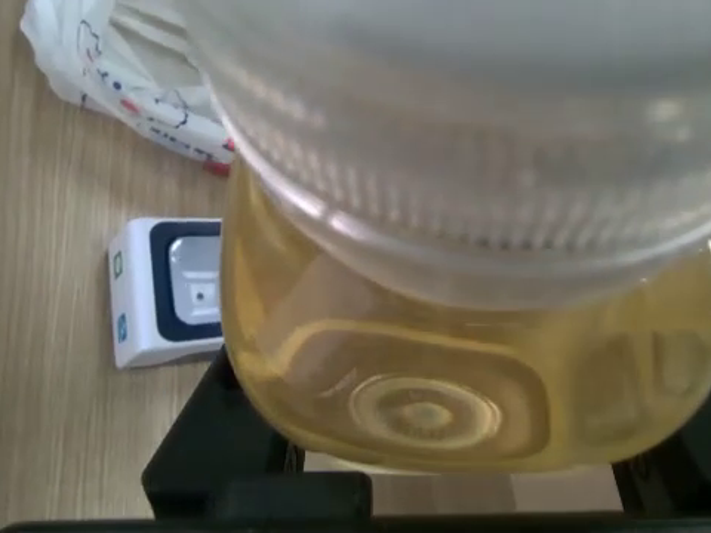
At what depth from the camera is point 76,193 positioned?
0.379 meters

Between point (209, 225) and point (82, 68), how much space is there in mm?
147

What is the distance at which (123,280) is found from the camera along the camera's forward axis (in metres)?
0.344

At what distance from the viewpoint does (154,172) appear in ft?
1.375

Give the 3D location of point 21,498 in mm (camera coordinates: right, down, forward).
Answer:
(-196, 137, 304)

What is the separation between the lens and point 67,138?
38.9cm

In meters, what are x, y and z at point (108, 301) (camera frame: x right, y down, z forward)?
(-0.177, 0.025, 0.365)

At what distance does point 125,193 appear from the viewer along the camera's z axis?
0.398 m

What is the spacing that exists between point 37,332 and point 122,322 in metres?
0.052

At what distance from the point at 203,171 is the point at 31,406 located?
0.736 ft

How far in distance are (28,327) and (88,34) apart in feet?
0.666

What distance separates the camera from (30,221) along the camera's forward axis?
35.8cm

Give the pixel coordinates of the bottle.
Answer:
(489,296)

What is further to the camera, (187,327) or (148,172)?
(148,172)

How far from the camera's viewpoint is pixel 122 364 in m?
0.340

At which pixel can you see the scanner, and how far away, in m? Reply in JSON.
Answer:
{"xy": [169, 289], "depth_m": 0.334}

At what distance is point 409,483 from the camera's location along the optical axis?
43.2cm
